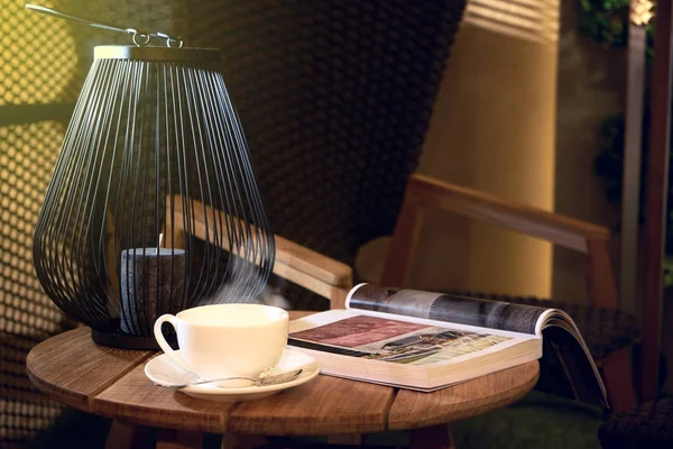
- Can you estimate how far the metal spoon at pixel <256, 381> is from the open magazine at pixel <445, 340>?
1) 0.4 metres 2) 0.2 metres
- 2
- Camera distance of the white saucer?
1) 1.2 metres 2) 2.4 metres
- 1
